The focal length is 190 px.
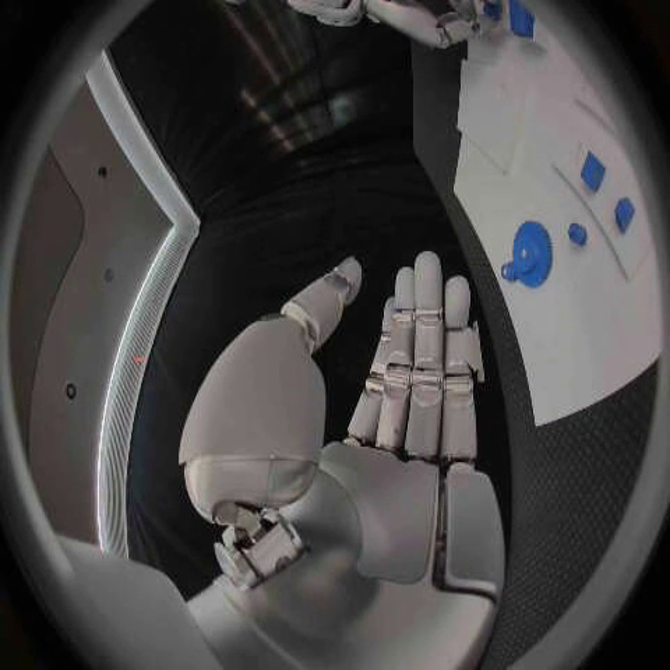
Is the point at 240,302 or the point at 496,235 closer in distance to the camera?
the point at 496,235

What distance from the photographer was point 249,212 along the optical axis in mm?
1100

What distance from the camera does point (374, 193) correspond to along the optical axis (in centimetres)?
79.8

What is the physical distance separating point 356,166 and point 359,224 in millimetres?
380

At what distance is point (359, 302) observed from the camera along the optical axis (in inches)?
25.53

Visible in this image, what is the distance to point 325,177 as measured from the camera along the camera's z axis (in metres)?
0.943

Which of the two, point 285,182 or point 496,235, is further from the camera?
point 285,182

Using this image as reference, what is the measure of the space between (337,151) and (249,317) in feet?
2.817

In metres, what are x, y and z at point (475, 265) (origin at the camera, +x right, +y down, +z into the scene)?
(0.241, -0.097, 0.275)

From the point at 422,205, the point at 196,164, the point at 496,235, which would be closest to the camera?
the point at 496,235

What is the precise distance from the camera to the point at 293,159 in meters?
0.948

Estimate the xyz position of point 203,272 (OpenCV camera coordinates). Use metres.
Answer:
(-0.930, -0.342, 1.086)

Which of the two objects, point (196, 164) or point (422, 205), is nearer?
point (422, 205)

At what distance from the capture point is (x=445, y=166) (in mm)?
314

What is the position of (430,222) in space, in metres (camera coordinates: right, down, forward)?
(0.371, -0.362, 0.661)

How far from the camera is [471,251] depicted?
0.283 meters

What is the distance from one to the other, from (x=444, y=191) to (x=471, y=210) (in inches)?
4.59

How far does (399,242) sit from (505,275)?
542mm

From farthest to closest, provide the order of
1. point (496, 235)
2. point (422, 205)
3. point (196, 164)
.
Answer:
point (196, 164) > point (422, 205) > point (496, 235)

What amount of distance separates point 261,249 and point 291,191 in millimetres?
358

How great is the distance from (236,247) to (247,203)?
36.2 centimetres

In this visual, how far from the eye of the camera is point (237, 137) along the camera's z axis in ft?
2.694

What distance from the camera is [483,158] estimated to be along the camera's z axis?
19.4 cm
